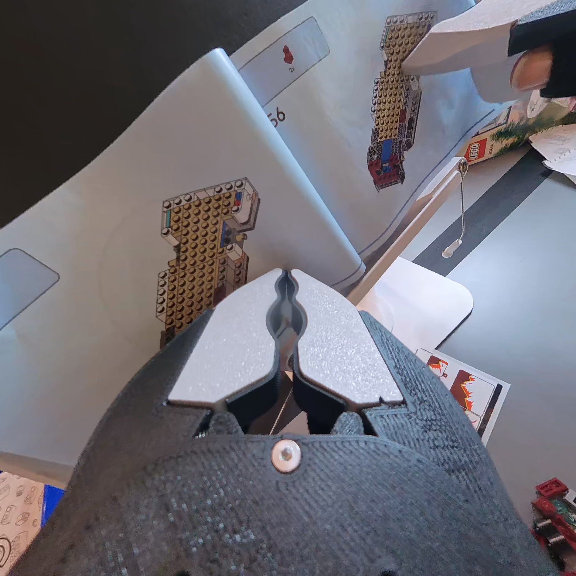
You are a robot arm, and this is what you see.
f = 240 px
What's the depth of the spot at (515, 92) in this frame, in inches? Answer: It's 5.8 in away.
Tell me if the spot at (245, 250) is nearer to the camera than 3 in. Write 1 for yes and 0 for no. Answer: 0
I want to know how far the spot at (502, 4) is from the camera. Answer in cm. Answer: Looks like 11.6 cm.
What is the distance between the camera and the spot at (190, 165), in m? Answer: Around 0.090 m.
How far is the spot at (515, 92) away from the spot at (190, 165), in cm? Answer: Around 19.5 cm, point to point.
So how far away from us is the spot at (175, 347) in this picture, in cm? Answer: About 7.9 cm from the camera.
